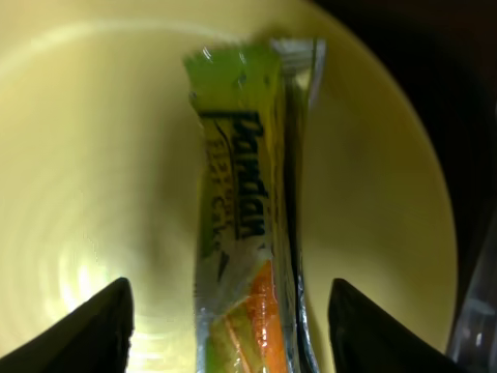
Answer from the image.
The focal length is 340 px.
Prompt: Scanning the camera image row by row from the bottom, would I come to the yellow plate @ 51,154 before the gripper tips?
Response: No.

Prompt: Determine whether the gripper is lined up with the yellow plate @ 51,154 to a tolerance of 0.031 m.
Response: No

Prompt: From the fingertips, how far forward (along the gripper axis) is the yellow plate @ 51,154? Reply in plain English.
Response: Along the gripper's pointing direction, the yellow plate @ 51,154 lies ahead of the fingertips by 33 mm.

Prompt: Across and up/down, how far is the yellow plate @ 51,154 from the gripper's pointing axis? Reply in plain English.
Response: The in-plane displacement from the gripper axis to the yellow plate @ 51,154 amounts to 58 mm to the left and 34 mm up.

